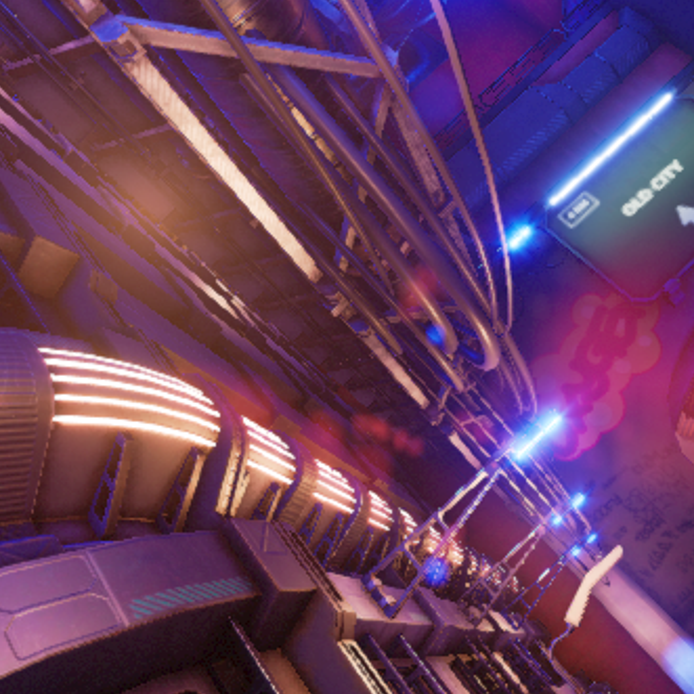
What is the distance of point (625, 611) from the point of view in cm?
1782

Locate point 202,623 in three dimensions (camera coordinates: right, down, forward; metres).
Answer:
(-0.99, 1.95, 4.62)

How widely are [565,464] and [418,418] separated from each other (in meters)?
5.70

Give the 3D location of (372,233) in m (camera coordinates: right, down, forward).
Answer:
(0.32, -1.15, 7.39)

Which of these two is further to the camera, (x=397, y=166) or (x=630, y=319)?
(x=630, y=319)

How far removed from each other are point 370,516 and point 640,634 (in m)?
11.9

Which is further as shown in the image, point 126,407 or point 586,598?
point 586,598

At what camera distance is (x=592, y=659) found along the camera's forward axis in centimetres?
2144

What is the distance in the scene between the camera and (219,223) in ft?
39.9

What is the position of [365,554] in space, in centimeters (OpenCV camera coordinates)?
(31, 312, 970)

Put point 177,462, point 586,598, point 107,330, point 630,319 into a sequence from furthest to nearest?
point 630,319, point 586,598, point 107,330, point 177,462

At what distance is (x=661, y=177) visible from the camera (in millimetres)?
25101

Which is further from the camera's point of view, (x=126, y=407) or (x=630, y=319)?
(x=630, y=319)

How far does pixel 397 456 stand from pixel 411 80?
30.2 m

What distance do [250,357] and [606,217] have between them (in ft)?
53.5

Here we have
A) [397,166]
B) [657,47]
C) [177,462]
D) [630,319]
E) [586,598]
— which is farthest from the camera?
[657,47]

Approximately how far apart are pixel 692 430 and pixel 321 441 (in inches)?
1261

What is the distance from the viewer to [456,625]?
9.98 meters

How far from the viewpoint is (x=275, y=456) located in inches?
291

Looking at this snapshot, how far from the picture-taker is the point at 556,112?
101 feet

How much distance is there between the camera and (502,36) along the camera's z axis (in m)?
45.8

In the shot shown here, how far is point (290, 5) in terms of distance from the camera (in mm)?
6717

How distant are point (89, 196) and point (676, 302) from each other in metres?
18.9
